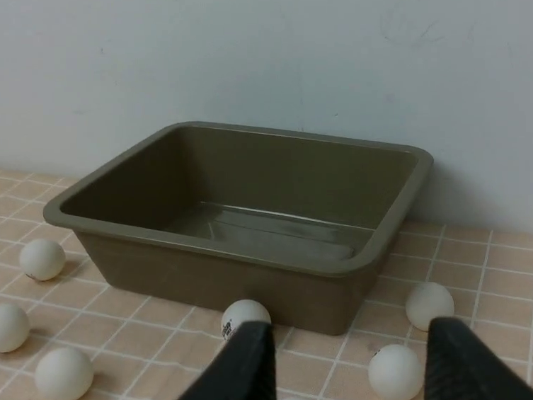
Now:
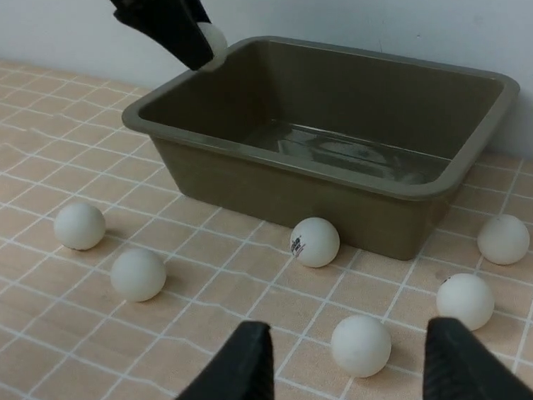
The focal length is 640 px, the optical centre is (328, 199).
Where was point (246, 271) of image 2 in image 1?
[178, 360]
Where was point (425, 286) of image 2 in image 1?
[357, 360]
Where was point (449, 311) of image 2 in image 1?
[381, 384]
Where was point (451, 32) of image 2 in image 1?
[366, 111]
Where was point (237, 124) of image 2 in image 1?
[165, 209]
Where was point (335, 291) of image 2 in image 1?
hidden
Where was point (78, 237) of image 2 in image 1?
[1, 339]
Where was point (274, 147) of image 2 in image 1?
[203, 230]
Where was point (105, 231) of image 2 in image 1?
[30, 330]
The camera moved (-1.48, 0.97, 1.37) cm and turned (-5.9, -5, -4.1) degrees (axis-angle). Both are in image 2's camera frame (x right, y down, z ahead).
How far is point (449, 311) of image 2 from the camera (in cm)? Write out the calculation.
Same point in image 1: (381, 384)
Lens distortion: small
With the camera's turn undone = (381, 384) rotated by (5.9, 5, 4.1) degrees = (425, 321)
Parallax in x = 425 - 449 = -24 px
Pixels from centre = 425 - 328 = 97 px
Depth = (focal length × move right - pixels from centre × move ahead) / parallax = (640 × (-1.48) - 97 × 1.37) / (-24) = (-947.2 - 132.89) / (-24) = -1080.09 / (-24) = 45.0 cm
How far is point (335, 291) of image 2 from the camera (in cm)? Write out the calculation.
Same point in image 1: hidden, so can't triangulate
Estimated depth ≈ 50.3 cm
